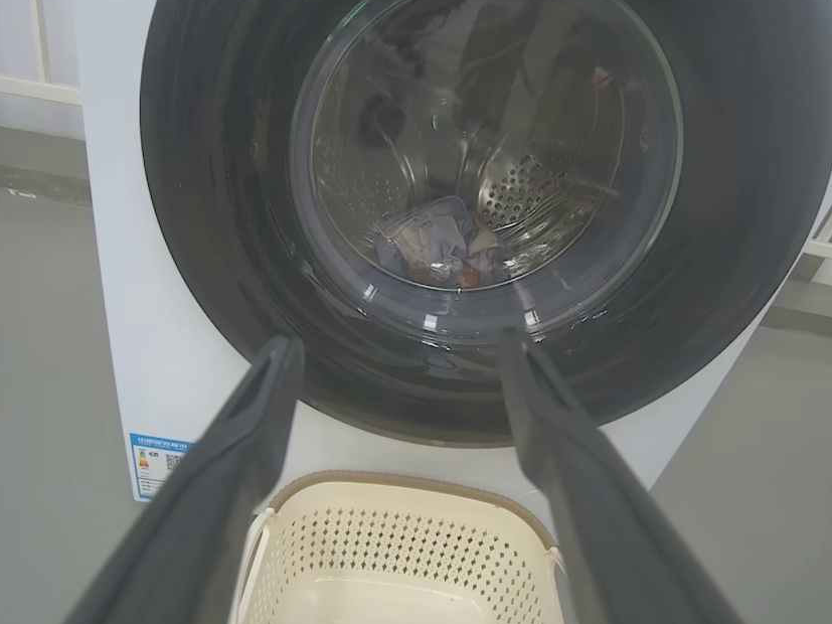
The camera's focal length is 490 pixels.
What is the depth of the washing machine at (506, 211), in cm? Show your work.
Physical span ≈ 52.6 cm
Edges: (94, 211), (821, 211)
Span in the image = 821 - 94 = 727 px
Distance from the camera = focal length × physical span / span in the image = 490 × 52.6 / 727 = 35.5 cm
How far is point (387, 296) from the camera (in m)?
0.421
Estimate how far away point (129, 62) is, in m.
0.329
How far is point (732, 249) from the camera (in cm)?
35.1
